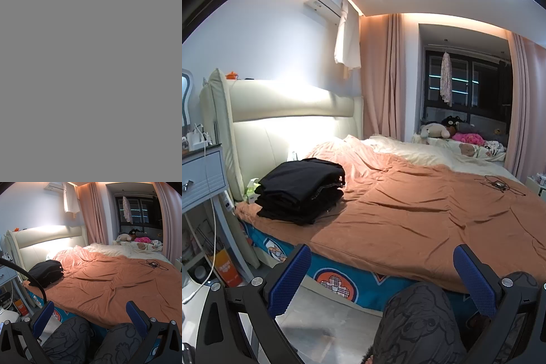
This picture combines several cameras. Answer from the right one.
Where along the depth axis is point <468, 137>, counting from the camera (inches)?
Around 68.2 inches.
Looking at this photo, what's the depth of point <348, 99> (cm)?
166.0 centimetres or so.
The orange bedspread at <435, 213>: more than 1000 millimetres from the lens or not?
no
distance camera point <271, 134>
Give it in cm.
I'd estimate 86.3 centimetres.
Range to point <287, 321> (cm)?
48.5 centimetres from the camera.
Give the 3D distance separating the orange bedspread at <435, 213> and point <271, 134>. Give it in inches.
Estimated: 36.9 inches.
